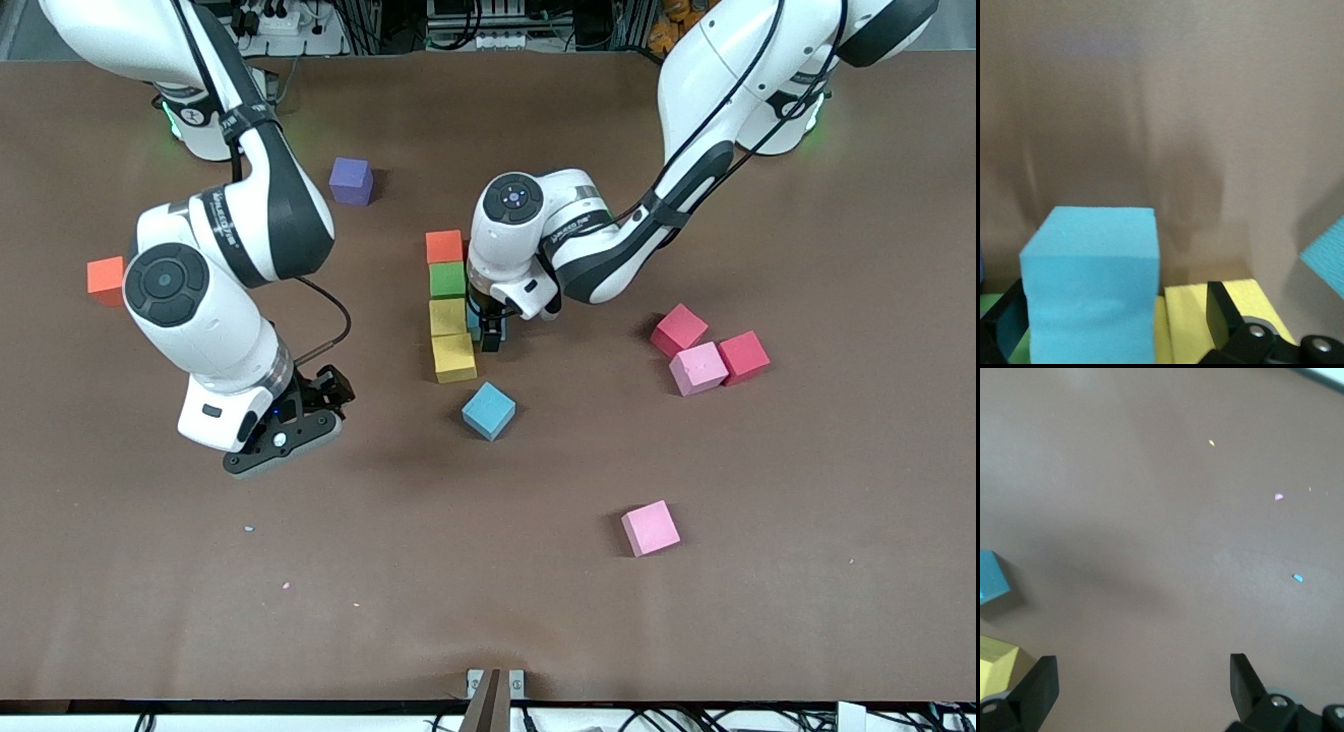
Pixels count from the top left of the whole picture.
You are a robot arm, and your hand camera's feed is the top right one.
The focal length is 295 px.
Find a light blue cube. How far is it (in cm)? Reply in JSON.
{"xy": [1092, 280], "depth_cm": 12.0}
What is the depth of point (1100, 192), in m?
0.17
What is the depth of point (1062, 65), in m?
0.15
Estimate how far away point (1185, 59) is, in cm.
15.4
